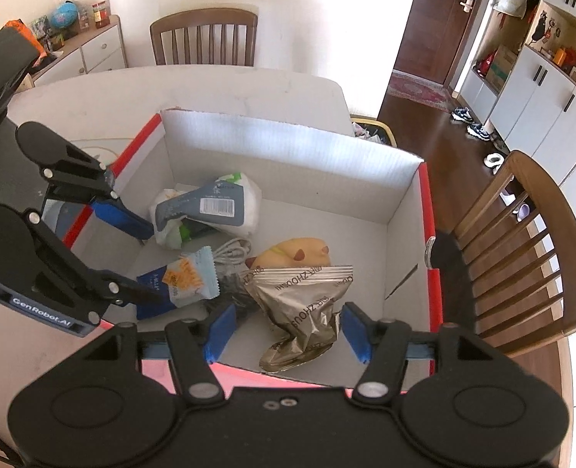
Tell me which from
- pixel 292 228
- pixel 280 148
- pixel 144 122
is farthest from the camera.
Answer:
pixel 144 122

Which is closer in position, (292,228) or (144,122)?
(292,228)

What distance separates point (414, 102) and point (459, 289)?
2.04m

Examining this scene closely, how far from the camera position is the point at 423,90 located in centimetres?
224.5

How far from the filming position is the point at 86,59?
0.78 m

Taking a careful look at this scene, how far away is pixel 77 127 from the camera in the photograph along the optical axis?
0.41 metres

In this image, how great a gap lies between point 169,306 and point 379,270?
0.21 m

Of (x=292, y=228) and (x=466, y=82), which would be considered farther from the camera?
(x=466, y=82)

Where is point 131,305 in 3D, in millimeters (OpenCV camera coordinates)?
(-153, 69, 243)

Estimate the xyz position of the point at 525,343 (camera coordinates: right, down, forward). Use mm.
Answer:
(482, 218, 397)

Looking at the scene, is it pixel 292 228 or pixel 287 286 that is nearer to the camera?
pixel 287 286

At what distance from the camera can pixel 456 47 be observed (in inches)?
79.48

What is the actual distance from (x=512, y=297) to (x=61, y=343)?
2.690ft

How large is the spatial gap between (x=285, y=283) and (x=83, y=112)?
1.841ft

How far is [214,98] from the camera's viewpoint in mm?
469

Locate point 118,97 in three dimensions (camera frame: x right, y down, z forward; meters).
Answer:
(-0.354, -0.287, 0.472)

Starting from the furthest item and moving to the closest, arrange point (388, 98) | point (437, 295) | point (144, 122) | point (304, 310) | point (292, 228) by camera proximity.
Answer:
1. point (388, 98)
2. point (144, 122)
3. point (292, 228)
4. point (304, 310)
5. point (437, 295)

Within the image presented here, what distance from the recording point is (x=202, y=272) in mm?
234

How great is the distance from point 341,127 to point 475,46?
2659 millimetres

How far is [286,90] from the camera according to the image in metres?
0.50

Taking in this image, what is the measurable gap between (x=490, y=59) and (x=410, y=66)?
2.832 feet

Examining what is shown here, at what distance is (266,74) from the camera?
1.762 ft

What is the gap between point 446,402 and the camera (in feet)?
0.15
